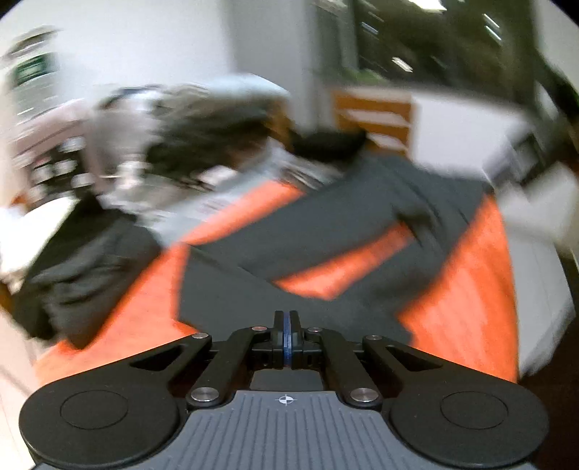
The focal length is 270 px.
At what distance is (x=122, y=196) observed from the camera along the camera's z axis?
2.248ft

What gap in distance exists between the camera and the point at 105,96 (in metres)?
0.707

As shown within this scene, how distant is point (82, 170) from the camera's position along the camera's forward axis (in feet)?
2.141

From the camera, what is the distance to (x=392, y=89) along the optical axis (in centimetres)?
148.6

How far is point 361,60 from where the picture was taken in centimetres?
149.8

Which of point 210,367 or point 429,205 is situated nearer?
point 210,367

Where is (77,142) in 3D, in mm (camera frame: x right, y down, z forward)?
(-643, -341, 606)

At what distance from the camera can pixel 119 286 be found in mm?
312

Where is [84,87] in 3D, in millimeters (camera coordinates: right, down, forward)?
(-787, -646, 692)

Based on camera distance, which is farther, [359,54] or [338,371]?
[359,54]

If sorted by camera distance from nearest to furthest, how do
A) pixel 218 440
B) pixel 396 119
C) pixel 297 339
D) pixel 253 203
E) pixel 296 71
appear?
pixel 218 440 < pixel 297 339 < pixel 253 203 < pixel 396 119 < pixel 296 71

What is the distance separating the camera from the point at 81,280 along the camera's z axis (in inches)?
10.86

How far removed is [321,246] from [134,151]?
74.5 cm

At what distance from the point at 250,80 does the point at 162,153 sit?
27.2 centimetres

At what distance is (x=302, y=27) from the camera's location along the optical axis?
1.022m

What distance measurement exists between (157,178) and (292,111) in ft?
3.096

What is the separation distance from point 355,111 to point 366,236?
3.390 feet

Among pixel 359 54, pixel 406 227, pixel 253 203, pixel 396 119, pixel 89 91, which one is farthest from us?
pixel 359 54

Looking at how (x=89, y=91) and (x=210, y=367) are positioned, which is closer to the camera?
(x=210, y=367)

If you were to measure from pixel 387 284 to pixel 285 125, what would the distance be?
107.0 centimetres

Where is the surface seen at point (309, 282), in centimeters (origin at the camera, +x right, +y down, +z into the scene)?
(2.9, 3.7, 32.7)

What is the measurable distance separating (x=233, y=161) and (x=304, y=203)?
227mm

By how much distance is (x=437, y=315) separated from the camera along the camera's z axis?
0.257 metres
